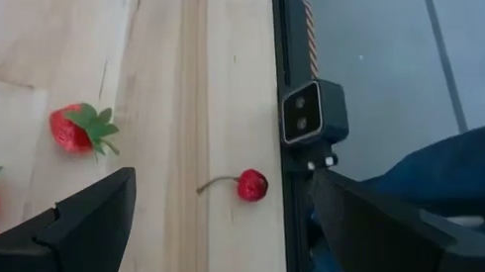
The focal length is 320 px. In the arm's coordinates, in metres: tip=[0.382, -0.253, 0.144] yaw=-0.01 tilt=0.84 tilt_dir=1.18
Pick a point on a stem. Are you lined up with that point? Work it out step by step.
Stem: pixel (201, 188)
Where the gripper would land if it went straight down: (136, 225)
Offset right in the picture ≈ 0.048 m
Offset up in the picture ≈ 0.029 m
Picture right, in the arm's axes = (cos(yaw), sin(yaw)) = (cos(-0.01), sin(-0.01)) = (1.000, -0.010)
Picture up, in the arm's axes = (-sin(yaw), cos(yaw)) = (0.010, 1.000)
Move = offset right × picture right + offset up × picture up = 0.048 × (1.000, -0.010) + 0.029 × (0.010, 1.000) = (0.048, 0.029) m
New position = tip + move = (0.382, -0.253) + (0.048, 0.029) = (0.430, -0.224) m
Length of the move = √(0.048² + 0.029²) = 0.056 m
Lined up (within 0.02 m)? 0.056 ≥ 0.02, so no
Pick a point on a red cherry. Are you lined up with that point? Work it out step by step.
Red cherry: pixel (251, 187)
Where the gripper would land if it went straight down: (136, 225)
Offset right in the picture ≈ 0.083 m
Offset up in the picture ≈ 0.030 m
Picture right, in the arm's axes = (cos(yaw), sin(yaw)) = (cos(-0.01), sin(-0.01)) = (1.000, -0.010)
Picture up, in the arm's axes = (-sin(yaw), cos(yaw)) = (0.010, 1.000)
Move = offset right × picture right + offset up × picture up = 0.083 × (1.000, -0.010) + 0.030 × (0.010, 1.000) = (0.083, 0.029) m
New position = tip + move = (0.382, -0.253) + (0.083, 0.029) = (0.465, -0.224) m
Length of the move = √(0.083² + 0.029²) = 0.088 m
Lined up (within 0.02 m)? 0.088 ≥ 0.02, so no
